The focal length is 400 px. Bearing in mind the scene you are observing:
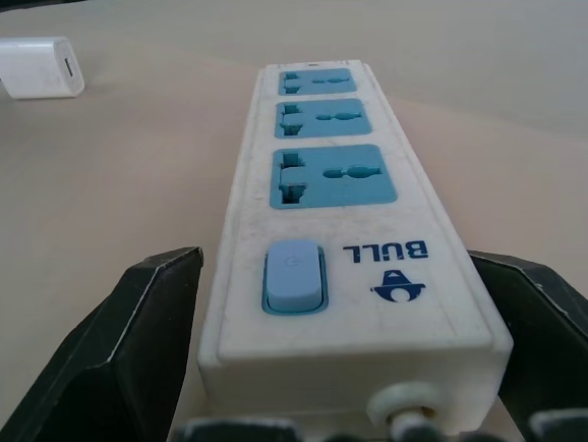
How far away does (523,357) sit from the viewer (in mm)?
72

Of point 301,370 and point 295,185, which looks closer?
point 301,370

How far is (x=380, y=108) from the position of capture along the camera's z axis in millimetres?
149

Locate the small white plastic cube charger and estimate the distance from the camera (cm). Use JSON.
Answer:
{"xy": [36, 68], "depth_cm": 26.0}

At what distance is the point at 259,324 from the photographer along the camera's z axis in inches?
2.82

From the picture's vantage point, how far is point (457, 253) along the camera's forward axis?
82 millimetres

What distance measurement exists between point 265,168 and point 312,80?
7.6cm

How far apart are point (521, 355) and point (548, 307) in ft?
0.040

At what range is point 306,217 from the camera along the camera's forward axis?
3.76 inches

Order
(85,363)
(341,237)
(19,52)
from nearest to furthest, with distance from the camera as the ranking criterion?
(85,363) < (341,237) < (19,52)

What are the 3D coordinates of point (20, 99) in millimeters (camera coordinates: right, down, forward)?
(-195, -87, 282)

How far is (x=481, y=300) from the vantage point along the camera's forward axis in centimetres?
7.2

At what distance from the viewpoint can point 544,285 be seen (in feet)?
0.228

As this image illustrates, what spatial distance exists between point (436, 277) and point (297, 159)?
0.201ft

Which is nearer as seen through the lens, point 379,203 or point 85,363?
point 85,363

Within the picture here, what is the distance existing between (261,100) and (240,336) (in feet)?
0.372

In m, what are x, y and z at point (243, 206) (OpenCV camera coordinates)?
(-0.013, -0.004, 0.102)

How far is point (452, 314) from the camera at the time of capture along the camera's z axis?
7.0 cm
